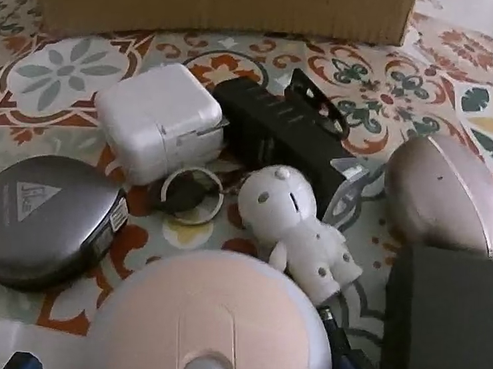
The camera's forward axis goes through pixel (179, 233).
Q1. Tell me the x, y and z of the pink dome night light as seen from the camera, in centimetres, with x right, y down, z forward.
A1. (0.5, 2.8, 9.8)

Q2. I need the 3D location of the white figurine keychain in the camera's coordinate frame (x right, y down, z forward). What is it in centimetres?
A2. (3.5, -0.6, 13.2)

Q3. What are the coordinates, in centimetres, of the white power adapter in a camera-centered frame with axes x right, y down, z forward?
A3. (-1.0, -4.5, 14.9)

